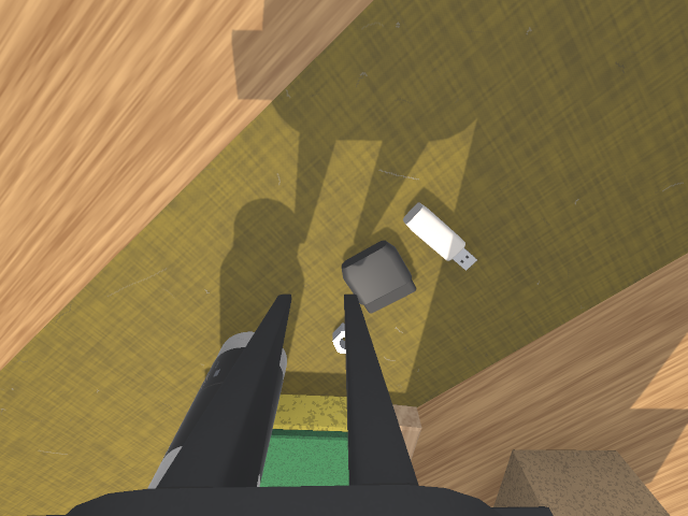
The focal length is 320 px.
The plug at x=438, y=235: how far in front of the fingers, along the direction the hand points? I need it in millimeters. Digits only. 15
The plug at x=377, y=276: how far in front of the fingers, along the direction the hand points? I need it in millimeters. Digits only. 15
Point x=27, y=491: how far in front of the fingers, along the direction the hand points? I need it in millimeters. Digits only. 28
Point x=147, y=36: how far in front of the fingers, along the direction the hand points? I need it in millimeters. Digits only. 31
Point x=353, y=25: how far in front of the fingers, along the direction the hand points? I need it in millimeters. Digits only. 29
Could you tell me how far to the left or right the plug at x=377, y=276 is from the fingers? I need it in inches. 1.2 right
